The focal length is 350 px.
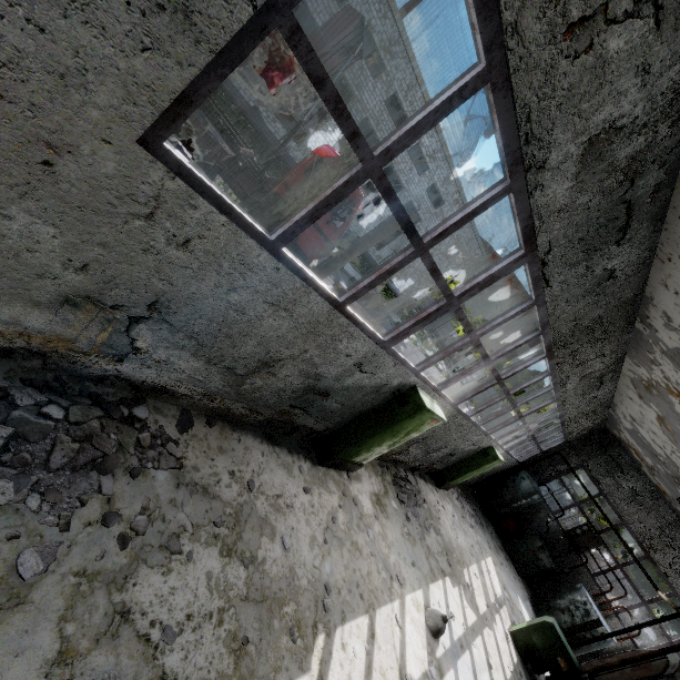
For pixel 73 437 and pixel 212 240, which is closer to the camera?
pixel 212 240

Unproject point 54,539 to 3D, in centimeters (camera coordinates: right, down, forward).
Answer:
(-242, 169, 299)

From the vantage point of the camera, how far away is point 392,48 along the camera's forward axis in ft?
75.0

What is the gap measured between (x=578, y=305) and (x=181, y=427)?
269 inches

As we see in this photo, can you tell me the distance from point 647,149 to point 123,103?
512 cm

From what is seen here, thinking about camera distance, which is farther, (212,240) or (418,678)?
(418,678)

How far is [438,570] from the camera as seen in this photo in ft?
30.3

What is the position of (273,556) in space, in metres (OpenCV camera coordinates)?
(-0.92, 2.96, 4.89)

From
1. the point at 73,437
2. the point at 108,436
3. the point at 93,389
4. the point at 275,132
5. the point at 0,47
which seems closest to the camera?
the point at 0,47

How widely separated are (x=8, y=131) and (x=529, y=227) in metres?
4.94

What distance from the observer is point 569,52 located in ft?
9.37

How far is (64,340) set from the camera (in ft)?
11.3

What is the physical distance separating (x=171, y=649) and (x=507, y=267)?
5.69 m

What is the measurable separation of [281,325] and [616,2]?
4008mm

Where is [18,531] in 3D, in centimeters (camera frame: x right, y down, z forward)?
(-257, 153, 281)

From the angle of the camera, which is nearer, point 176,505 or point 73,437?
point 73,437

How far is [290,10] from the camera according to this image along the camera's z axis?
2149 millimetres

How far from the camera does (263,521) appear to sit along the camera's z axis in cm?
509

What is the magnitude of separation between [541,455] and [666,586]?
3715 cm

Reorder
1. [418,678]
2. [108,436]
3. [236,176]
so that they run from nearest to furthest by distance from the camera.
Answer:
[108,436] < [418,678] < [236,176]

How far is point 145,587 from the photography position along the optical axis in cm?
337

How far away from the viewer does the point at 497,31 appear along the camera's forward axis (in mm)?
2608

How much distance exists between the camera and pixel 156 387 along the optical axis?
14.6 ft
